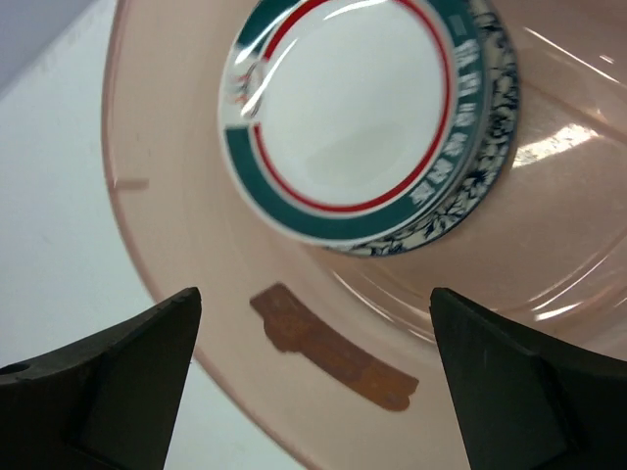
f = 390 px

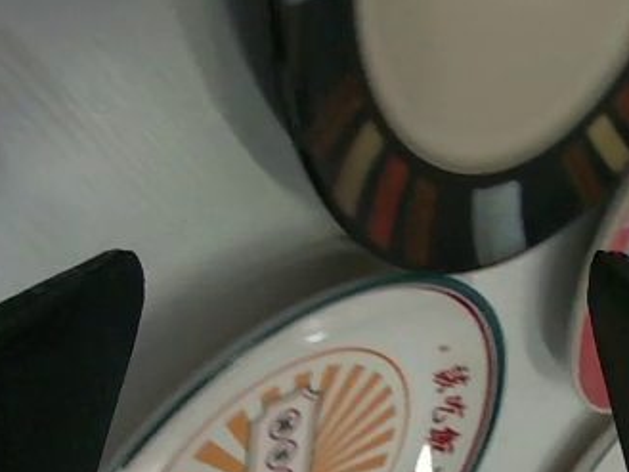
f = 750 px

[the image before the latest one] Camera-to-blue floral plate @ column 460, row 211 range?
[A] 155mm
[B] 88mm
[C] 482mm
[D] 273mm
[D] 273mm
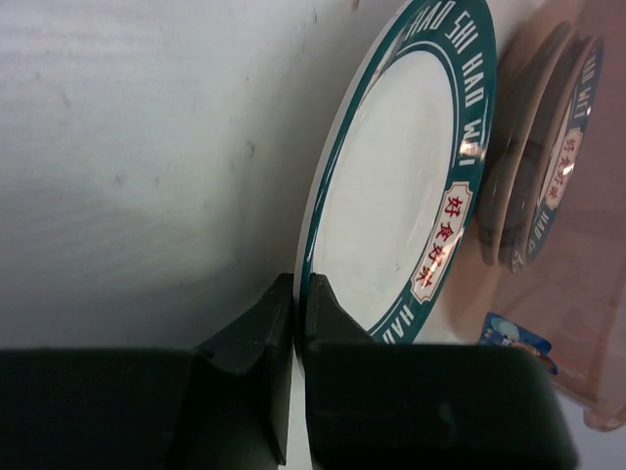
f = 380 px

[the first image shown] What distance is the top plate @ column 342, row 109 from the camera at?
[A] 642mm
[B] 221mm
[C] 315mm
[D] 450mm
[C] 315mm
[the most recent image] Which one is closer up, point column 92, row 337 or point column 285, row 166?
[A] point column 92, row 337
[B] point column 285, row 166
[A] point column 92, row 337
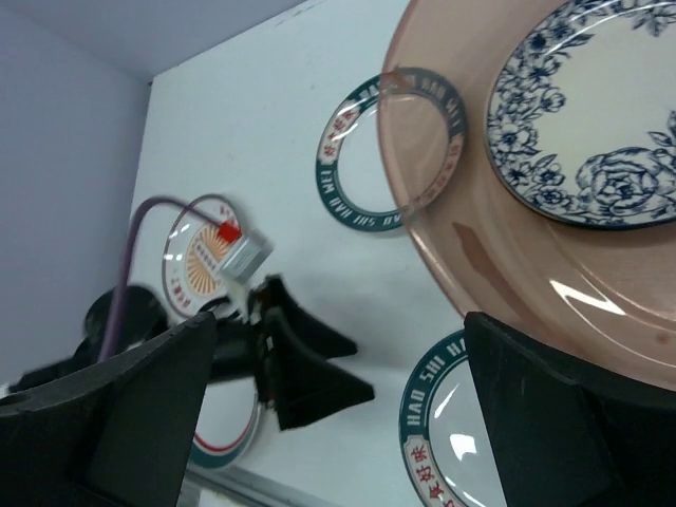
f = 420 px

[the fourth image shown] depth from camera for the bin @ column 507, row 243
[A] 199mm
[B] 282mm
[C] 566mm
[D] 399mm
[D] 399mm
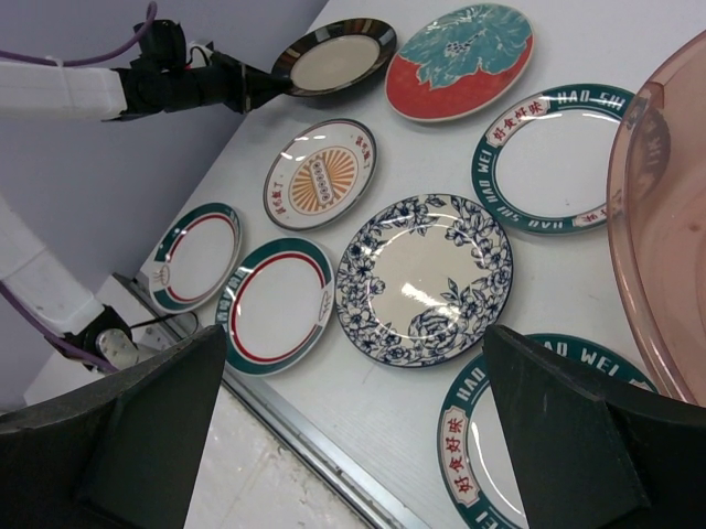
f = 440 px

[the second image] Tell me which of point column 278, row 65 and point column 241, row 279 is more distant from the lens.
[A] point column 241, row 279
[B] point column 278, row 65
[A] point column 241, row 279
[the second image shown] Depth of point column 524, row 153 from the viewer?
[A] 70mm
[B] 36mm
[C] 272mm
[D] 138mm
[C] 272mm
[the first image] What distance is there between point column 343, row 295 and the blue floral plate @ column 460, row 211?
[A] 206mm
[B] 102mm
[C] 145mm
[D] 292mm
[C] 145mm
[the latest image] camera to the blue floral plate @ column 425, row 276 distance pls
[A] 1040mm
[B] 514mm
[B] 514mm
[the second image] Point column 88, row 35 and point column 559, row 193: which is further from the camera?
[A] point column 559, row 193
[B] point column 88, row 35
[A] point column 559, row 193
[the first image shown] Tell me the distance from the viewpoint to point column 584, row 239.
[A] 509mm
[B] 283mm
[B] 283mm
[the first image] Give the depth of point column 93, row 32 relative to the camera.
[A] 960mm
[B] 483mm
[B] 483mm
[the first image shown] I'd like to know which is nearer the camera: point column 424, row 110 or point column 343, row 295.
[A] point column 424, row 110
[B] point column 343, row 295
[A] point column 424, row 110
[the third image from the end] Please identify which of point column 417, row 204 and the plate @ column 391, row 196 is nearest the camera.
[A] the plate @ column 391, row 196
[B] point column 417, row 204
[A] the plate @ column 391, row 196
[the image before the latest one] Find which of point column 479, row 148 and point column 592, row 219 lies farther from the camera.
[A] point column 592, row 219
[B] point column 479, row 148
[B] point column 479, row 148
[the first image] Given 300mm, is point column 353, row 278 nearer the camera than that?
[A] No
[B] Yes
[A] No
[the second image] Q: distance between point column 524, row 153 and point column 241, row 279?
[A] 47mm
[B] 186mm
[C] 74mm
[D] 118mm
[D] 118mm
